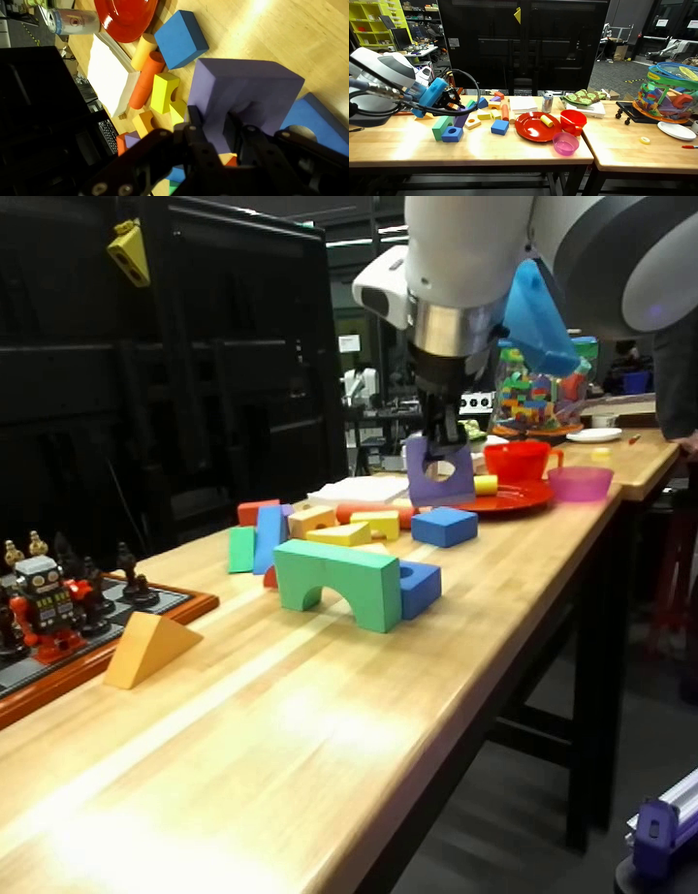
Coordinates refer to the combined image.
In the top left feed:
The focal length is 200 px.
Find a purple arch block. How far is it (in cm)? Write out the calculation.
Position in the image: (253, 71)
Endpoints: (187, 104), (289, 109)
Span in the image = √((289 - 187)² + (109 - 104)²) = 102 px
Real span ≈ 8.4 cm
Depth = focal length · real span / span in the image = 200 · 8.4 / 102 = 16.5 cm
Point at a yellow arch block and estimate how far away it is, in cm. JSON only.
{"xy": [162, 93], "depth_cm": 40.1}
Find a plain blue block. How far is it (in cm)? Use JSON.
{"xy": [177, 41], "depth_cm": 34.8}
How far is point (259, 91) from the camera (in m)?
0.148
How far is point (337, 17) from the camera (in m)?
0.230
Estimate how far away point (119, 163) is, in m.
0.093
